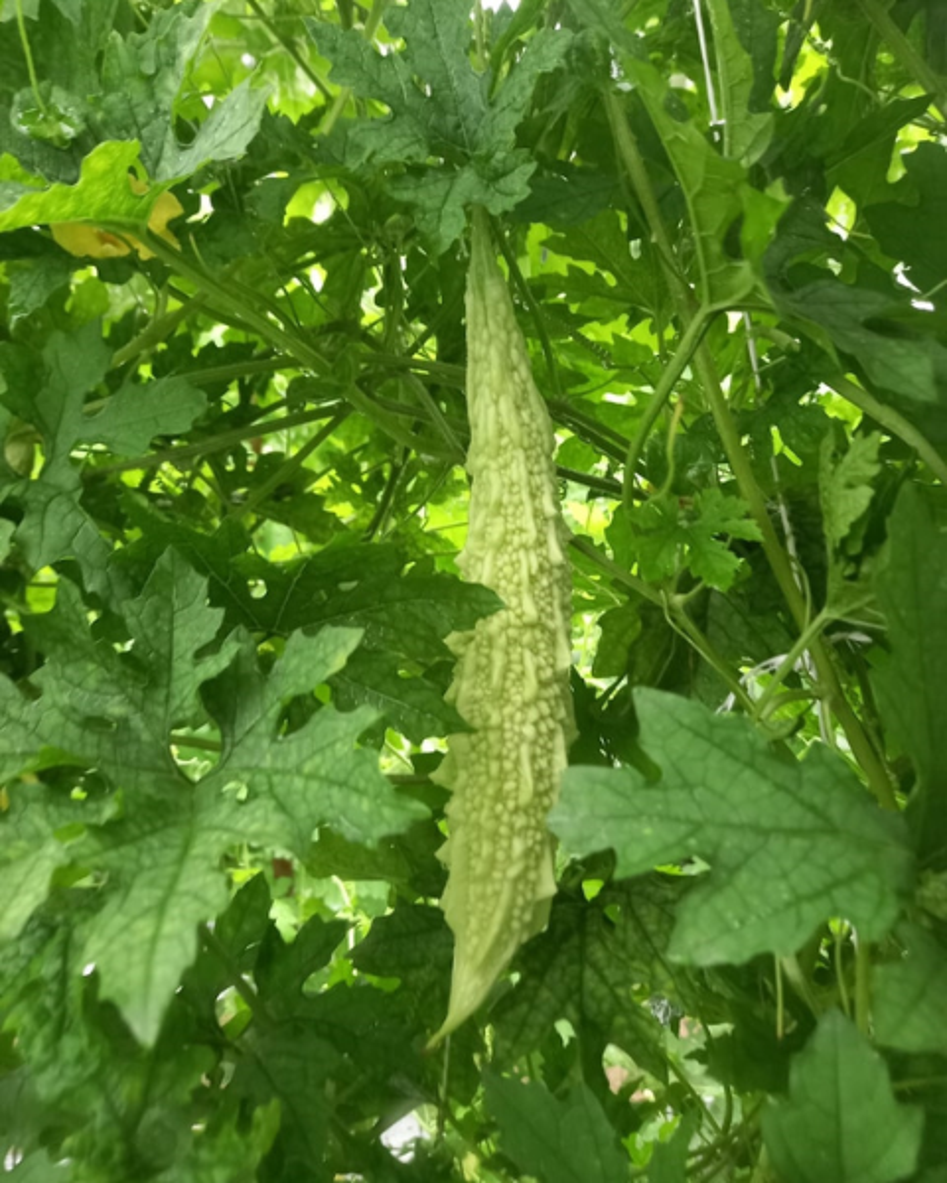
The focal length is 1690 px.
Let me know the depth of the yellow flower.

about 23.7 inches

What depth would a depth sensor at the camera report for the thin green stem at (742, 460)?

about 23.9 inches

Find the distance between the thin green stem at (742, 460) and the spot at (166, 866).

about 10.1 inches

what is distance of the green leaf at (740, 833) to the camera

about 18.6 inches

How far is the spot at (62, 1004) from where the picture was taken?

about 19.5 inches

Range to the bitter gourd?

about 21.7 inches

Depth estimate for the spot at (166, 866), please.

about 18.9 inches

